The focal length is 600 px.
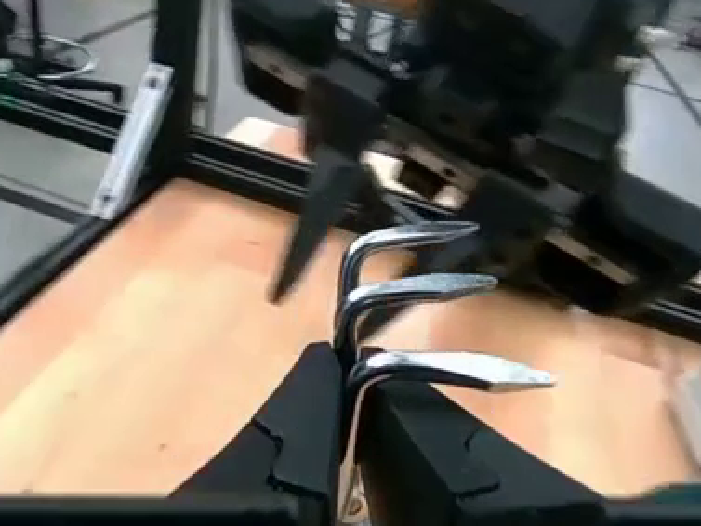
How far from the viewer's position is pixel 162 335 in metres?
0.42

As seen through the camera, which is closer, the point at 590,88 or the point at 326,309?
the point at 590,88

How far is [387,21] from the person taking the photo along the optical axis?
5.670 ft

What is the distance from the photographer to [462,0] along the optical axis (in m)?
0.19

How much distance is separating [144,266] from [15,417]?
0.546 ft

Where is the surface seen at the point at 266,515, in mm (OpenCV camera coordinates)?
(-5, 15, 35)

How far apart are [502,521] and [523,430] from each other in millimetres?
401

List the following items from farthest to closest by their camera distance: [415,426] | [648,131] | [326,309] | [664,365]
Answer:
[648,131] → [664,365] → [326,309] → [415,426]

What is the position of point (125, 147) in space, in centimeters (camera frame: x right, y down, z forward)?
(-20.5, -10.5, 53.3)

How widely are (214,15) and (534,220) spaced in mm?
431

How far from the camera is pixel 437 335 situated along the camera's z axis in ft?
1.60

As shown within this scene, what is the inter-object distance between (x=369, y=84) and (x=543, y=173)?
7.0 centimetres

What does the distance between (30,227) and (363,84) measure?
1853 millimetres

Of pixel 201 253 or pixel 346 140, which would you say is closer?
pixel 346 140

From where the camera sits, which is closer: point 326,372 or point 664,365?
point 326,372

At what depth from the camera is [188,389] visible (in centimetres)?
38.5

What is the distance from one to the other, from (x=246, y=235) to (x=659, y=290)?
0.38 meters

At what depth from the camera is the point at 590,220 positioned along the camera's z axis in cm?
21.4

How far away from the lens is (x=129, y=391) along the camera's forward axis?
0.37 m

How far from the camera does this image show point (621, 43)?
0.19 m

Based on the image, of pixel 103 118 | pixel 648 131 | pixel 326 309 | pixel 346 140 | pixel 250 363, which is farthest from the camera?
pixel 648 131

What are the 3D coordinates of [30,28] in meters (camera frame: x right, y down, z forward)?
(-1.378, -1.010, 2.478)

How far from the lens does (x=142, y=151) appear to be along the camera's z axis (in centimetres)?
54.3
